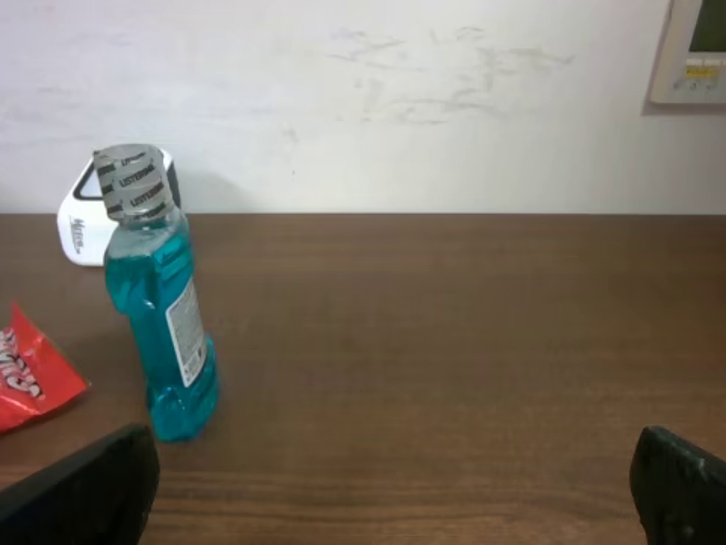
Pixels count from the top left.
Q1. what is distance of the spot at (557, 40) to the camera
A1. I'd estimate 0.530 meters.

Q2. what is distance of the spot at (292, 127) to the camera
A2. I'd estimate 0.588 meters.

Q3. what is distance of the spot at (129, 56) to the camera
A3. I'd estimate 0.555 meters.

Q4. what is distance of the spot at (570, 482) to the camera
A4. I'd estimate 0.278 meters.

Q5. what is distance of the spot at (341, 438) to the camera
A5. I'd estimate 0.313 meters.

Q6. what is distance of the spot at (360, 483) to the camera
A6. I'd estimate 0.283 meters.

